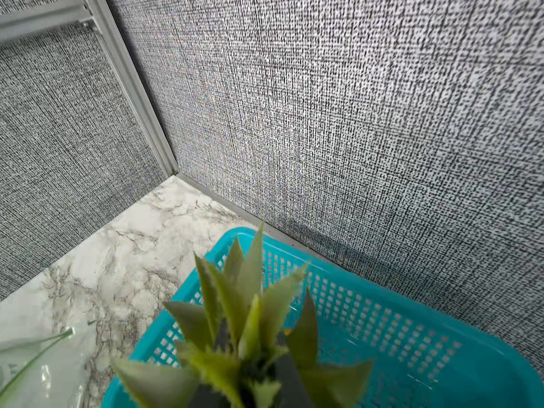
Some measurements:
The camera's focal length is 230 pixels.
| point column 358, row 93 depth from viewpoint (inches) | 10.4 |
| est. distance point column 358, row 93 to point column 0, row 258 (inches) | 30.4 |
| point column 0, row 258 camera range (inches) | 18.1 |
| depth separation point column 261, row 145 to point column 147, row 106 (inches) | 5.8 |
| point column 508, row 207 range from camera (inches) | 9.7 |
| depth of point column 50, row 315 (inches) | 16.2 |
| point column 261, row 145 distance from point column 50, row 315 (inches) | 20.3 |
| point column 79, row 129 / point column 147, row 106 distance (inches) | 6.4 |
